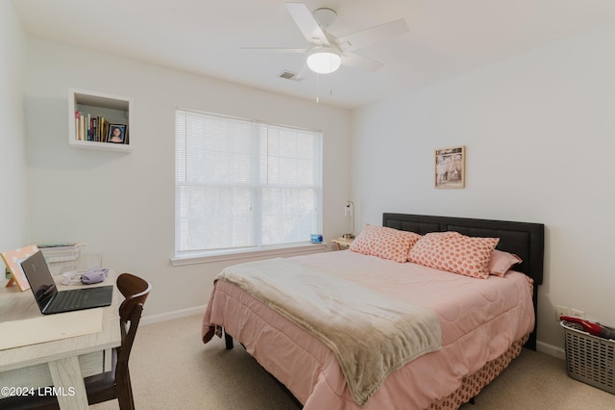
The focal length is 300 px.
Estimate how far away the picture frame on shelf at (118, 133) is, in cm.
265.0
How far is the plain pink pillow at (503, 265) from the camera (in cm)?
241.8
